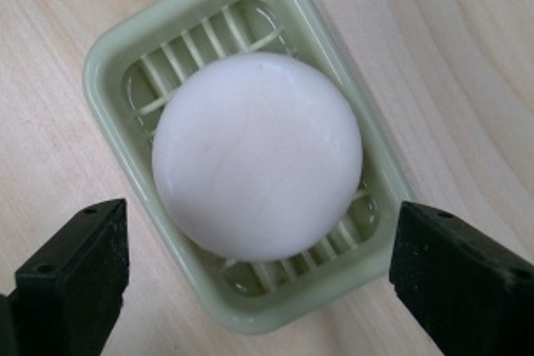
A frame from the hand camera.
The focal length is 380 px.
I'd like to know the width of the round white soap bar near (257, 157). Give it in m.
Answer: 0.063m
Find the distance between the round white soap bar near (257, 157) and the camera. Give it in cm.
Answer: 11.1cm
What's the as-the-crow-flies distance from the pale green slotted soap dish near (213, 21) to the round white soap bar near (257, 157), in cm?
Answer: 6.4cm
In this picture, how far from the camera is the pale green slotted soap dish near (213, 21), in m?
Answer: 0.142m
